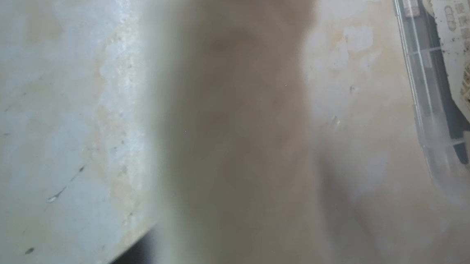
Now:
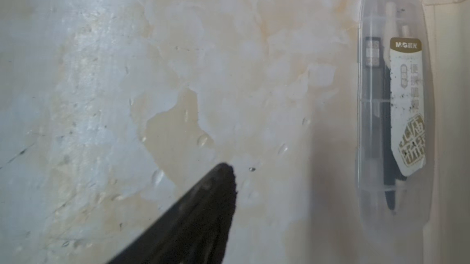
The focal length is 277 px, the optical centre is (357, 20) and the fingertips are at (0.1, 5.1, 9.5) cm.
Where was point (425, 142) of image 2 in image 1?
out of view
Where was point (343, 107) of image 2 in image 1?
[390, 66]
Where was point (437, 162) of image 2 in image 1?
out of view
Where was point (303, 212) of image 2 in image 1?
[370, 182]
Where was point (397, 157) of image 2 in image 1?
[461, 106]
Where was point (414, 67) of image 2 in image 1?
[460, 7]
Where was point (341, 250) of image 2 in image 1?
[419, 216]
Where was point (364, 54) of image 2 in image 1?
[401, 6]
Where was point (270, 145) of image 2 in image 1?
[321, 120]
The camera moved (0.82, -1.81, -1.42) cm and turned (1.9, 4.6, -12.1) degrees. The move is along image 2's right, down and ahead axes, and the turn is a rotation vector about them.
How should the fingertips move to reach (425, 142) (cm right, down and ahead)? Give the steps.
In image 1: out of view, so can't triangulate
Estimated depth ≈ 16.2 cm
Right of the camera ≈ 4.0 cm
Down from the camera ≈ 6.7 cm
From the fingertips = (right, down, depth) − fingertips = (4.0, 6.7, 16.2) − (0.1, 5.1, 9.5) = (3.9, 1.6, 6.7) cm
Would the fingertips close on that exact spot? no
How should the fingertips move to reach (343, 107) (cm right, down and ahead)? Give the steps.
In image 1: (390, 66)
Lens distortion: small, but non-square pixels can throw off triangulation
Estimated depth ≈ 16.8 cm
Right of the camera ≈ -0.9 cm
Down from the camera ≈ 5.0 cm
From the fingertips = (right, down, depth) − fingertips = (-0.9, 5.0, 16.8) − (0.1, 5.1, 9.5) = (-1.0, -0.1, 7.3) cm
Would the fingertips close on that exact spot? no
